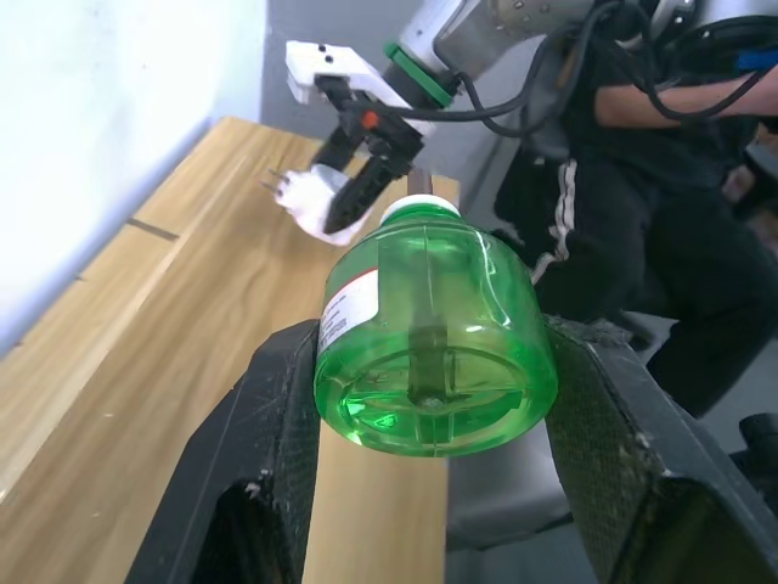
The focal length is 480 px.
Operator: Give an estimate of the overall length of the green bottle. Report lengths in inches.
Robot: 2.3
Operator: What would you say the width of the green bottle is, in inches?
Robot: 1.5
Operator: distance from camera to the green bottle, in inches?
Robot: 3.1
